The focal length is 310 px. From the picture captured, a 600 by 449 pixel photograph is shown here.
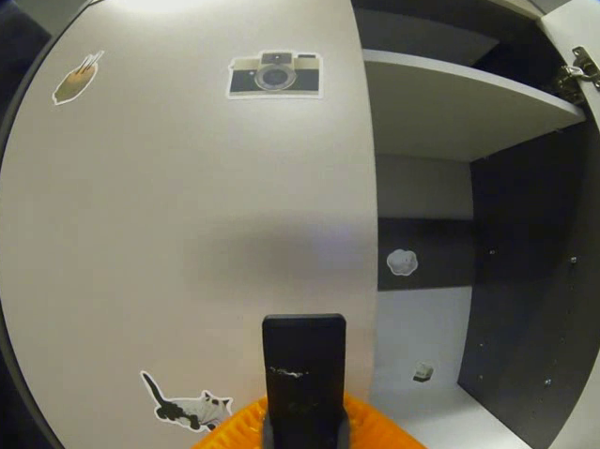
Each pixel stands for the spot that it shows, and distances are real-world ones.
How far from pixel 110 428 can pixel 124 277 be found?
12.5 centimetres

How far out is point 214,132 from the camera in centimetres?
13.4

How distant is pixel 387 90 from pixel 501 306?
1.135 ft

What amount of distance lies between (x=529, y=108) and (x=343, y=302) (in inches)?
10.33

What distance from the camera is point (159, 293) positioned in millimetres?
128

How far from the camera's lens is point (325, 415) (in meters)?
0.092

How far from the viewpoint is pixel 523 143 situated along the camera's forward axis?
283mm

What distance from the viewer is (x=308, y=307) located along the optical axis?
12.9 cm

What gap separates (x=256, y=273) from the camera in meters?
0.129

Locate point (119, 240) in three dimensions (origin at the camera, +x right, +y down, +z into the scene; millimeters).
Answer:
(-89, 6, 129)

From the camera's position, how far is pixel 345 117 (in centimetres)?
13.5

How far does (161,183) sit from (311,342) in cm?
10.5

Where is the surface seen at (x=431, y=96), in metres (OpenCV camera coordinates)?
(0.111, -0.130, 0.220)

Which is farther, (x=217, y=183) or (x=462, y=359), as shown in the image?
(x=462, y=359)

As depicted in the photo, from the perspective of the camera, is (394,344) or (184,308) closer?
(184,308)

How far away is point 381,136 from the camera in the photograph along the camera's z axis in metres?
0.342

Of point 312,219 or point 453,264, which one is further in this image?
point 453,264

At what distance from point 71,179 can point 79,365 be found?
0.403 feet

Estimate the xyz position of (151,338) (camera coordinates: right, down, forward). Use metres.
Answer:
(-0.075, 0.062, 0.126)

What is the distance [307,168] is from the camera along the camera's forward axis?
133 mm

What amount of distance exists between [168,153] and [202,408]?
5.91 inches
